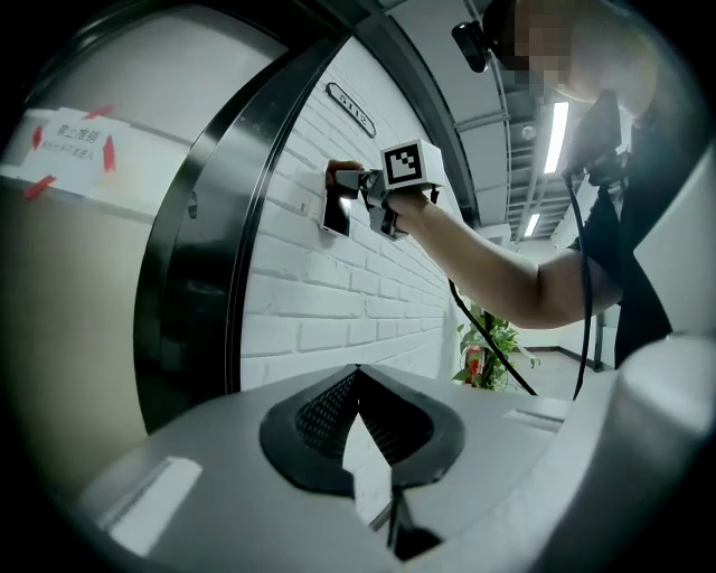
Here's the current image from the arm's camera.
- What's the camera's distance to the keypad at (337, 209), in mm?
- about 339 mm
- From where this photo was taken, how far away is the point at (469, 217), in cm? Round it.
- about 359 cm
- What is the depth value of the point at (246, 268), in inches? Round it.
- about 8 in
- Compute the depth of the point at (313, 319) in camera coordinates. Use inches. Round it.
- about 12 in
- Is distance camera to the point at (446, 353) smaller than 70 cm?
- no
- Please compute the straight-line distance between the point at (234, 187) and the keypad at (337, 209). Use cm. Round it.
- about 21 cm
